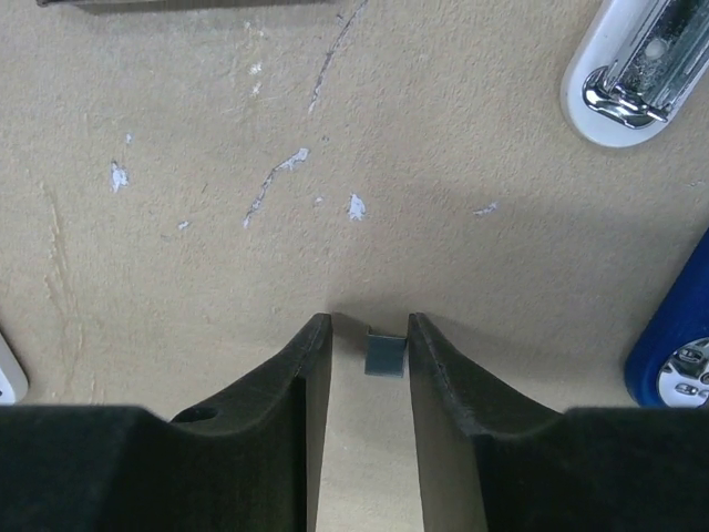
The distance between the lens and pixel (119, 188) is 6 inches.
Pixel (149, 306) appears at a camera distance of 6 inches.
The estimated distance from pixel (119, 188) to pixel (654, 109) is 6 inches.
The distance from the camera to pixel (286, 80) is 5 inches.
Measured point to point, pixel (483, 37) and pixel (19, 345) are 7 inches apart.
The range from the camera to pixel (483, 37) is 5 inches.
Pixel (583, 246) and pixel (286, 80) are 4 inches apart.
